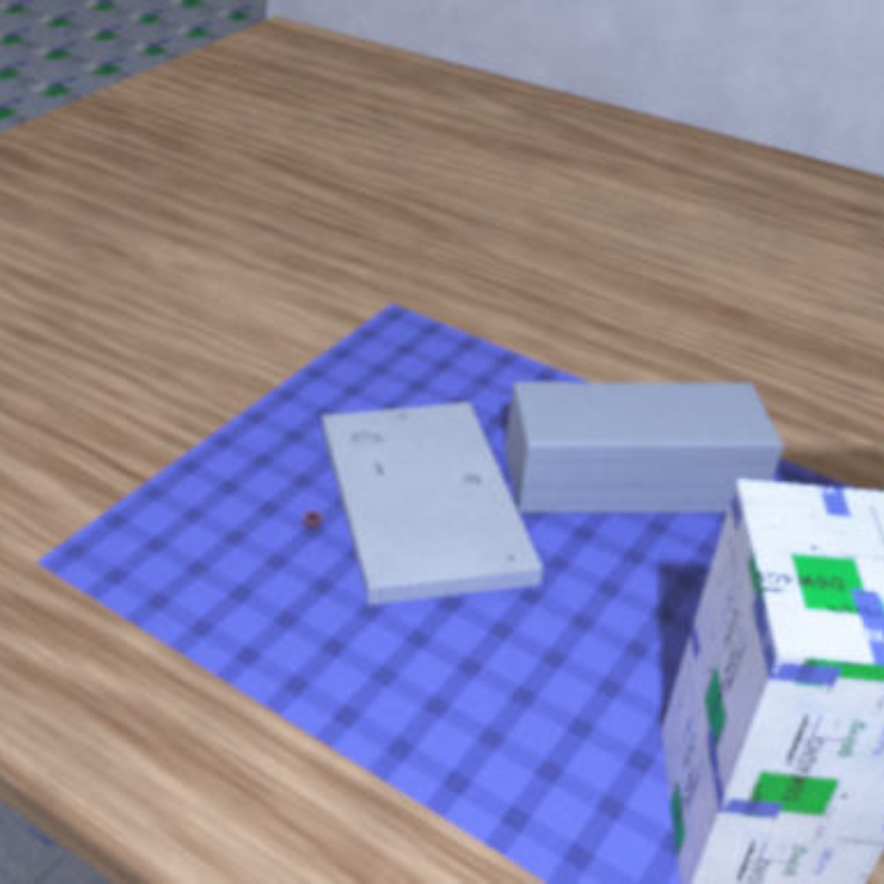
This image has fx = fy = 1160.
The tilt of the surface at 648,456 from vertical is 1°.
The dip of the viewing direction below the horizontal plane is 38°.
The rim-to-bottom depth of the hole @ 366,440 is 6 millimeters.
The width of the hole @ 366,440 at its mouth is 19 millimeters.
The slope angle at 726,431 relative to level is 1°.
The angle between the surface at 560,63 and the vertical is 0°.
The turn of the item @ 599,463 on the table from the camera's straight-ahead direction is 82°.
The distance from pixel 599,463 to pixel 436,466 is 95 millimeters.
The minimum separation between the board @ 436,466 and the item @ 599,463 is 5 millimeters.
